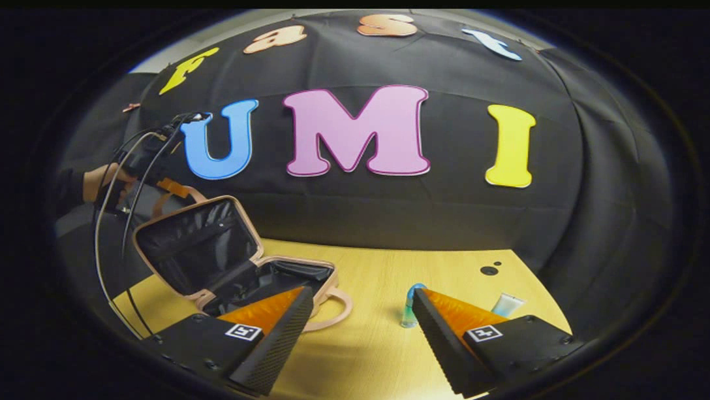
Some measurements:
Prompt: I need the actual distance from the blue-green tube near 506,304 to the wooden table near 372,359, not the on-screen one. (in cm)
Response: Approx. 25.3 cm.

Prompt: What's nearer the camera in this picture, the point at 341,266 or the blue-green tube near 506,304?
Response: The blue-green tube near 506,304.

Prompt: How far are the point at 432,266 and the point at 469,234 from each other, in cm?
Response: Approx. 16.4 cm.

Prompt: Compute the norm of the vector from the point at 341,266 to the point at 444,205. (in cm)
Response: Approx. 34.7 cm.

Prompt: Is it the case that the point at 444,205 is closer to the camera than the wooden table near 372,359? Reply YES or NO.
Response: NO.

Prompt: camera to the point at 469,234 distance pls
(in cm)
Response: Approx. 56.0 cm.

